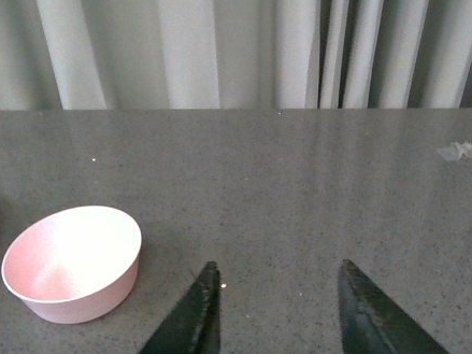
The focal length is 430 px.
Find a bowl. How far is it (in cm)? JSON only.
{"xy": [73, 264], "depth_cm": 41.7}
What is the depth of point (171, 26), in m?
0.647
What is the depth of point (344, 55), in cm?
67.2
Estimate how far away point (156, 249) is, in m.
0.441
